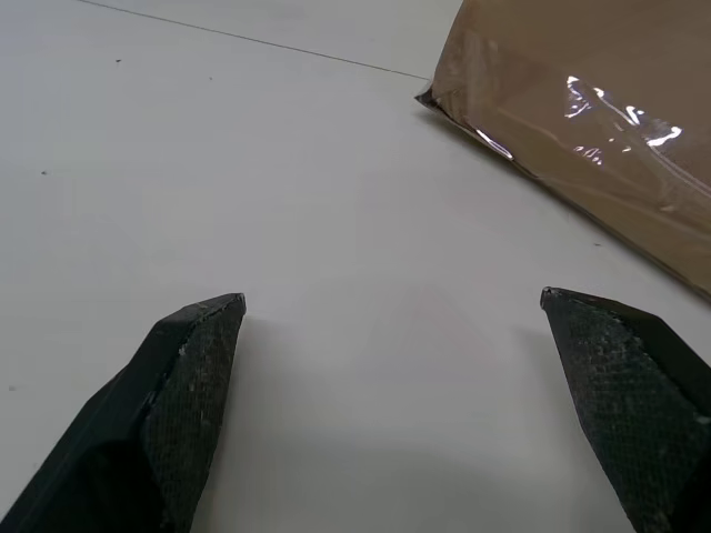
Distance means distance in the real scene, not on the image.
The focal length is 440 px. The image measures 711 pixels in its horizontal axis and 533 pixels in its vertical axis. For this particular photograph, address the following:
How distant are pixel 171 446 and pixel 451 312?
0.252 feet

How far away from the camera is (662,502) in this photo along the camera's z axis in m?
0.063

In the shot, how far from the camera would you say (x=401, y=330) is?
113mm

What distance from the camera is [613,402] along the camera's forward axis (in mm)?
74

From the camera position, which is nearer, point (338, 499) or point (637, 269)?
point (338, 499)

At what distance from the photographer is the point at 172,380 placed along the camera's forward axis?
65mm

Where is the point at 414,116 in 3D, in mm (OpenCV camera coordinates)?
(30, -70, 202)

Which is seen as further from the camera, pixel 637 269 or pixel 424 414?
pixel 637 269

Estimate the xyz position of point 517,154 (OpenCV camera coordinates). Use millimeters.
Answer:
(65, -44, 170)

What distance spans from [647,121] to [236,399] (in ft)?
0.489

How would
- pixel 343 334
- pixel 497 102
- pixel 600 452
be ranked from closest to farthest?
pixel 600 452 < pixel 343 334 < pixel 497 102

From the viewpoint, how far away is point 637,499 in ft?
0.222

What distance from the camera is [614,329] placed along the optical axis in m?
0.075

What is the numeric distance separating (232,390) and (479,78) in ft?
0.489

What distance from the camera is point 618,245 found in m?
0.153

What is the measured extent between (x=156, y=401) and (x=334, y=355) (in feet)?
0.168

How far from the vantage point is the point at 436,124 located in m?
0.199
